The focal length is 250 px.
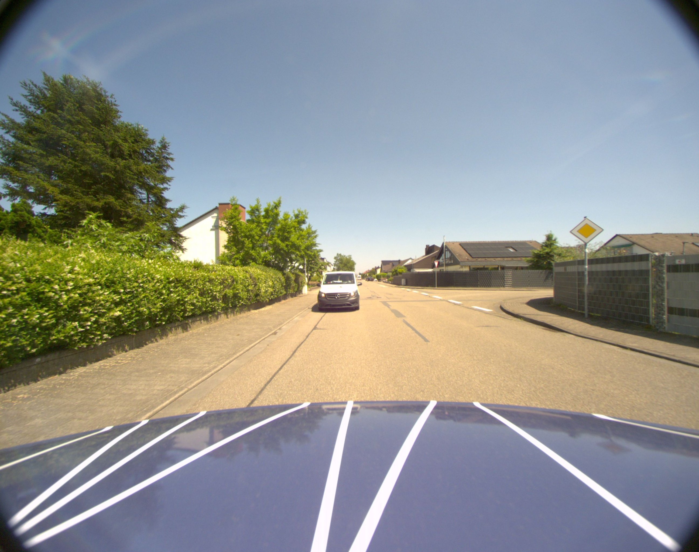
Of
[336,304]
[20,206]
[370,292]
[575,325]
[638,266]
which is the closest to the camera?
[20,206]

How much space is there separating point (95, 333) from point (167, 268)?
2.59 m

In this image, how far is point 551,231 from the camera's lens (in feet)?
85.7

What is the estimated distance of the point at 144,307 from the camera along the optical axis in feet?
16.7

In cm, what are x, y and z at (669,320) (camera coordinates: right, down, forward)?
(754, 97, 580)

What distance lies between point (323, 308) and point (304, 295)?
11.0 meters

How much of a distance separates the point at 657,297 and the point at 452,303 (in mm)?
8420

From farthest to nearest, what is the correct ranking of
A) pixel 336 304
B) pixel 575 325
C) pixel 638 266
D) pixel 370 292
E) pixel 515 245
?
pixel 515 245 → pixel 370 292 → pixel 336 304 → pixel 575 325 → pixel 638 266

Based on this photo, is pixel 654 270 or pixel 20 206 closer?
pixel 20 206

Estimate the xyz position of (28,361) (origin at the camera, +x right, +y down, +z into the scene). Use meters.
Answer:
(-4.43, 1.13, 3.38)

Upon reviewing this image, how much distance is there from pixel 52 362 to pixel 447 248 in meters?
39.0

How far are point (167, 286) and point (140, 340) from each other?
49.5 inches

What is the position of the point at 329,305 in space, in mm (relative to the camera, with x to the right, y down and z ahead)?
(-913, 1133, 10511)

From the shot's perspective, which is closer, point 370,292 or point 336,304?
point 336,304

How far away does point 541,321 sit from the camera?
27.3 ft

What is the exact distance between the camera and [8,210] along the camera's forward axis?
5291 mm

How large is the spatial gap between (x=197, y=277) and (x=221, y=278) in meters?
1.12

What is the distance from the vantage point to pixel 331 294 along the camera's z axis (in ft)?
34.9

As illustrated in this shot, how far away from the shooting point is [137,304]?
4.90 meters

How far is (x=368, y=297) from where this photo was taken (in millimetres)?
19538

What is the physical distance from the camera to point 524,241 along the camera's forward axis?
125 ft

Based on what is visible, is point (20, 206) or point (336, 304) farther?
point (336, 304)

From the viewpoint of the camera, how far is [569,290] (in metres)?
9.49
